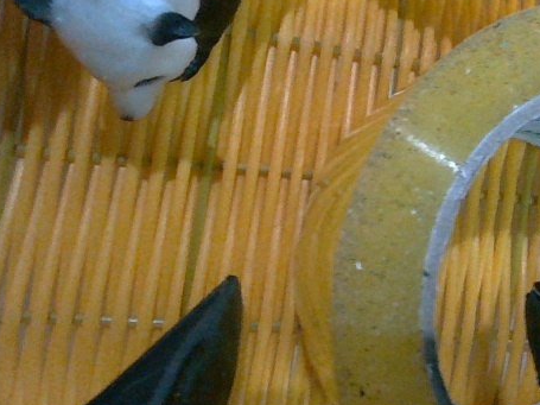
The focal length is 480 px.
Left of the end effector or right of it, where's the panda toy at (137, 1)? Easy: left.
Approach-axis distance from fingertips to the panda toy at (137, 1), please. Around 0.009 m forward.
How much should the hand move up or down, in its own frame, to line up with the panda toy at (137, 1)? The gripper should go 0.058 m up.
